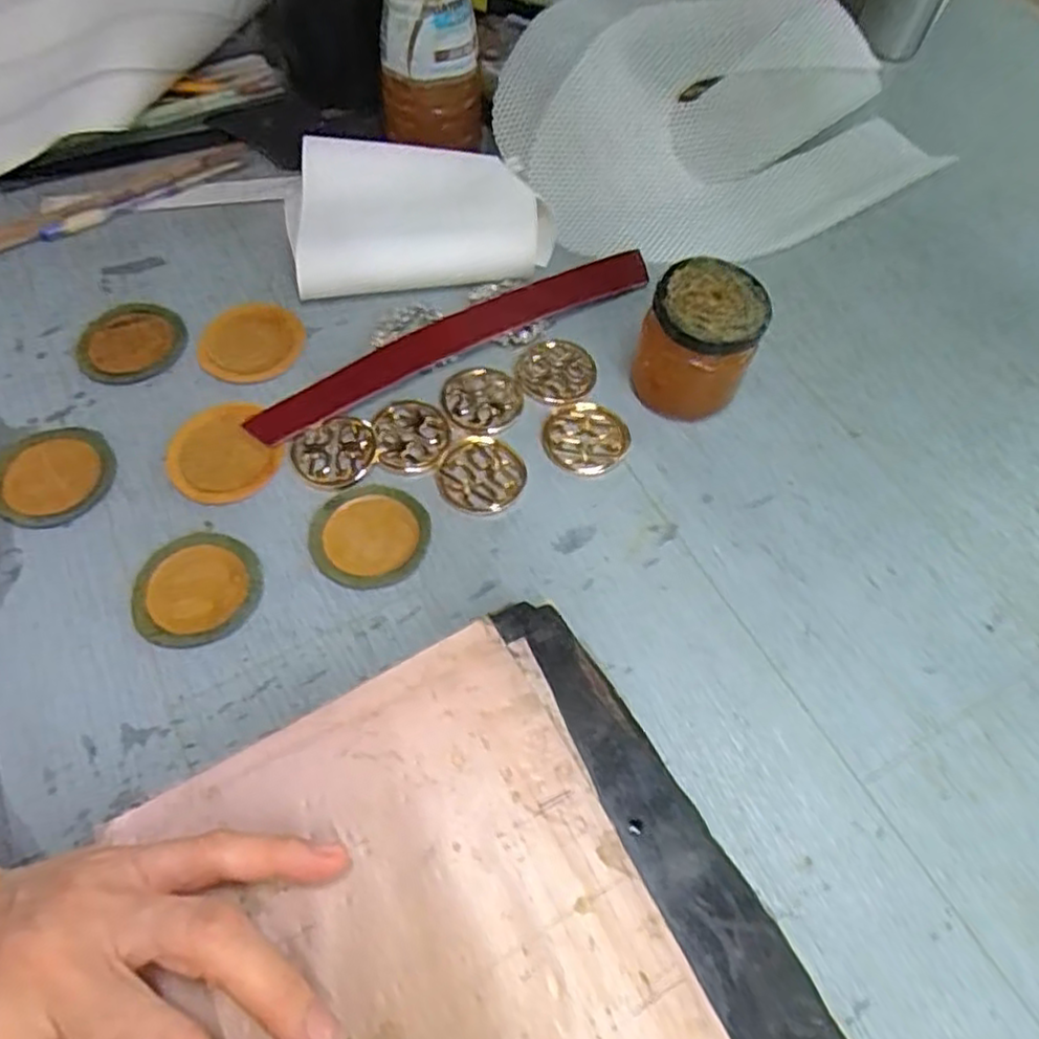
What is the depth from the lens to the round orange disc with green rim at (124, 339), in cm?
43.0
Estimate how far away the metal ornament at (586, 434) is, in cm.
40.8
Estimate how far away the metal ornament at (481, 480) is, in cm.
39.1
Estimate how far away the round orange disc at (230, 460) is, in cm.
39.1
